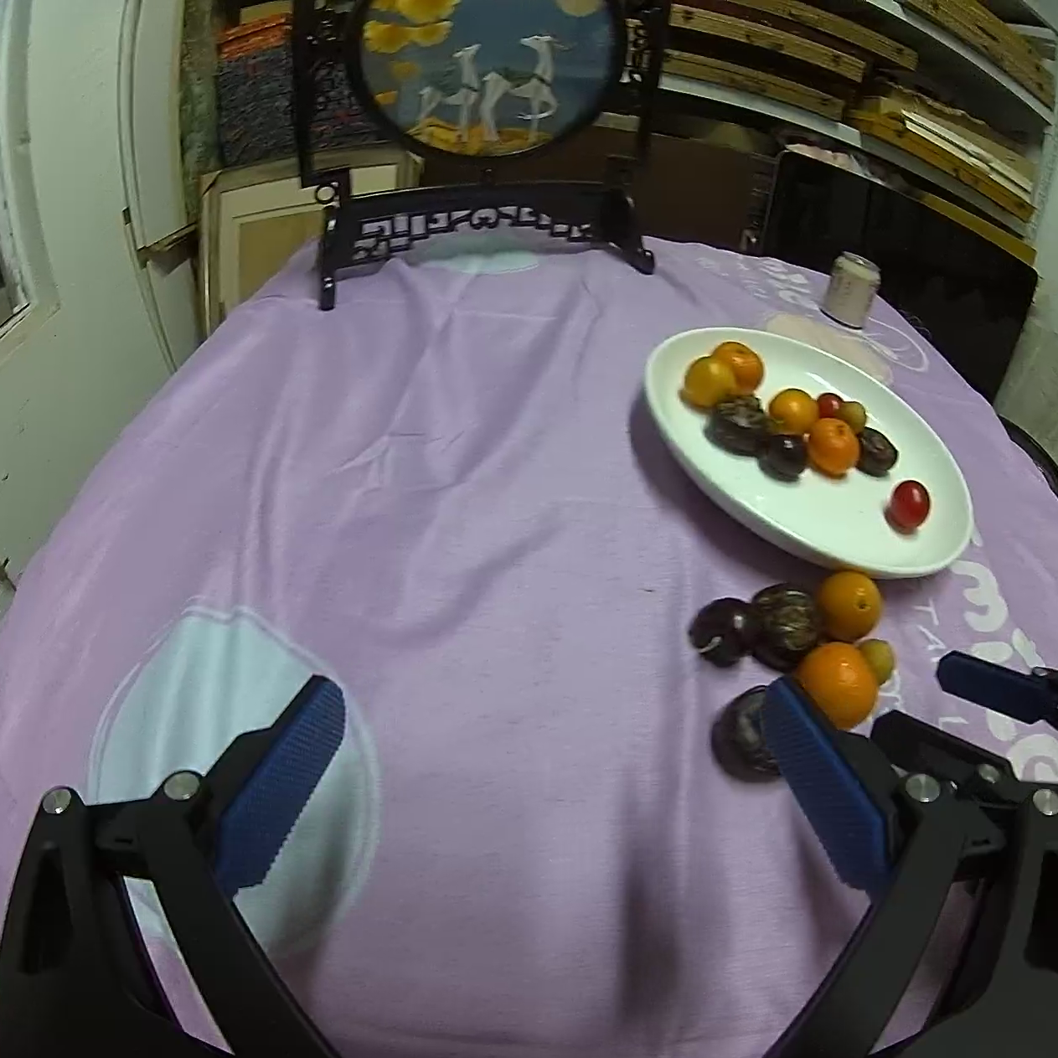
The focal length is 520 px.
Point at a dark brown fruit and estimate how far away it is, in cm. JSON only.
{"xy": [725, 629], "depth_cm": 21.1}
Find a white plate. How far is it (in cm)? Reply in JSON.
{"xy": [832, 523], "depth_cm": 28.5}
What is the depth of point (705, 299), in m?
0.519
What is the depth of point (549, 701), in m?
0.202
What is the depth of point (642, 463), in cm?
31.1
